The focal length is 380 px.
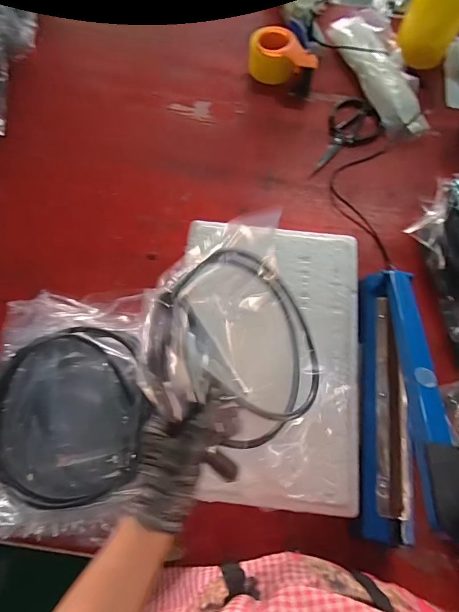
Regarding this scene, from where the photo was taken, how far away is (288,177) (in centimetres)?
75.6

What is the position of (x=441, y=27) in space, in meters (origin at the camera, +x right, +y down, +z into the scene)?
(0.435, -0.572, 0.775)

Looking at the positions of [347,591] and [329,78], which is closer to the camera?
[347,591]

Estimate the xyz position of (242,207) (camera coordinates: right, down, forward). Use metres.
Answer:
(0.026, -0.195, 0.746)

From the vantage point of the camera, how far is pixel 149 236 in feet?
2.290

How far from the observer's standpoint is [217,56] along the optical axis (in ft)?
2.817

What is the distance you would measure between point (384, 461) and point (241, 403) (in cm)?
24.7

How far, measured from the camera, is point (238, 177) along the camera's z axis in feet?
2.476

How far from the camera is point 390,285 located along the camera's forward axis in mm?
567

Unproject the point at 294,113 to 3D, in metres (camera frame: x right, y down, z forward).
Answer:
(0.139, -0.410, 0.805)

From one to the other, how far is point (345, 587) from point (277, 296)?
1.051ft

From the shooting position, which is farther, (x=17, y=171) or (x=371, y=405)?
(x=17, y=171)

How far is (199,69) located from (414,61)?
48.8 centimetres

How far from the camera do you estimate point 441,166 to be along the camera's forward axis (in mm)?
763

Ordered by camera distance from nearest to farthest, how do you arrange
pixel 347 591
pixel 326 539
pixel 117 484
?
pixel 347 591 < pixel 117 484 < pixel 326 539

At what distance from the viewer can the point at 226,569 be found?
445 millimetres

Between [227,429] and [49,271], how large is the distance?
44.5 centimetres

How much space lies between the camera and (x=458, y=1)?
2.382 ft

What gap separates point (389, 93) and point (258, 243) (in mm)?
564

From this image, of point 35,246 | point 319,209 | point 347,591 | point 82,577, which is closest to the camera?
point 82,577

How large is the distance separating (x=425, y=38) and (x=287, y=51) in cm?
30.9

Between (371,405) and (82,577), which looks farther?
(371,405)

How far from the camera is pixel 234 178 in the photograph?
75.4 centimetres
